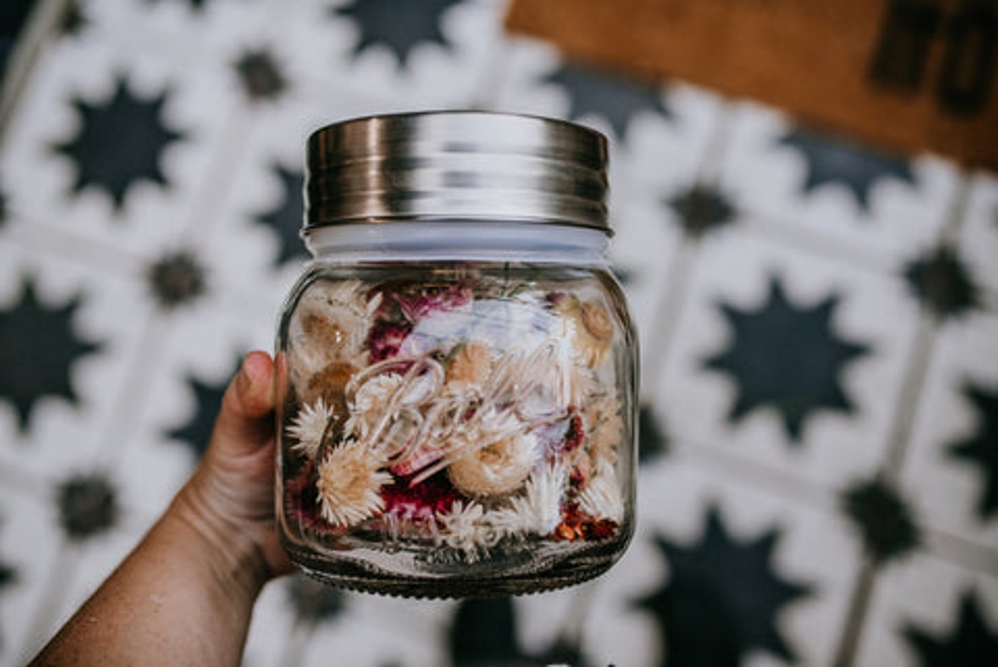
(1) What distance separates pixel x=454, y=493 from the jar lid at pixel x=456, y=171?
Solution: Roughly 101 mm.
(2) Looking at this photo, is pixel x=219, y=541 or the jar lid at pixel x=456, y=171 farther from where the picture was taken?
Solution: Pixel x=219, y=541.
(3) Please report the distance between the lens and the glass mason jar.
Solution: Roughly 281 mm.
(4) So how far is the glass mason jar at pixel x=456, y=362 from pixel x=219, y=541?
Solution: Roughly 167 mm.
